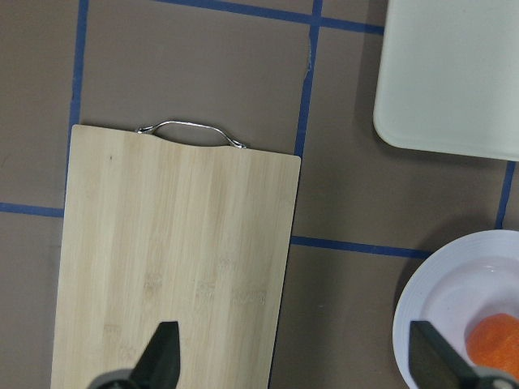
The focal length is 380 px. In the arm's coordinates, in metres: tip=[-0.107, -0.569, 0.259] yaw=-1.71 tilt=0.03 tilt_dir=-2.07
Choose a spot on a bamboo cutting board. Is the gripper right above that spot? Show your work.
Bamboo cutting board: at (177, 228)
Spot straight below the gripper: (267, 222)
Gap right in the image ≈ -0.097 m
Gap up in the image ≈ -0.005 m
Image right, in the arm's axes = (cos(yaw), sin(yaw)) = (cos(-1.71), sin(-1.71)) = (-0.139, -0.990)
Image up, in the arm's axes = (-sin(yaw), cos(yaw)) = (0.990, -0.139)
Move = gap right × image right + gap up × image up = -0.097 × (-0.139, -0.990) + (-0.005) × (0.990, -0.139) = (0.009, 0.097) m
New position = tip + move = (-0.107, -0.569) + (0.009, 0.097) = (-0.098, -0.472) m
Distance to move = √(0.009² + 0.097²) = 0.097 m
Lined up (within 0.02 m)? 0.097 ≥ 0.02, so no
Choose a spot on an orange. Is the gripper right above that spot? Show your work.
Orange: at (492, 342)
Spot straight below the gripper: (267, 222)
Gap right in the image ≈ 0.243 m
Gap up in the image ≈ -0.134 m
Image right, in the arm's axes = (cos(yaw), sin(yaw)) = (cos(-1.71), sin(-1.71)) = (-0.139, -0.990)
Image up, in the arm's axes = (-sin(yaw), cos(yaw)) = (0.990, -0.139)
Move = gap right × image right + gap up × image up = 0.243 × (-0.139, -0.990) + (-0.134) × (0.990, -0.139) = (-0.166, -0.222) m
New position = tip + move = (-0.107, -0.569) + (-0.166, -0.222) = (-0.273, -0.791) m
Distance to move = √((-0.166)² + (-0.222)²) = 0.277 m
Lined up (within 0.02 m)? 0.277 ≥ 0.02, so no
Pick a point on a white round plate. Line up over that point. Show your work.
White round plate: at (467, 283)
Spot straight below the gripper: (267, 222)
Gap right in the image ≈ 0.226 m
Gap up in the image ≈ -0.074 m
Image right, in the arm's axes = (cos(yaw), sin(yaw)) = (cos(-1.71), sin(-1.71)) = (-0.139, -0.990)
Image up, in the arm's axes = (-sin(yaw), cos(yaw)) = (0.990, -0.139)
Move = gap right × image right + gap up × image up = 0.226 × (-0.139, -0.990) + (-0.074) × (0.990, -0.139) = (-0.105, -0.213) m
New position = tip + move = (-0.107, -0.569) + (-0.105, -0.213) = (-0.212, -0.782) m
Distance to move = √((-0.105)² + (-0.213)²) = 0.237 m
Already lined up (within 0.02 m)? 0.237 ≥ 0.02, so no
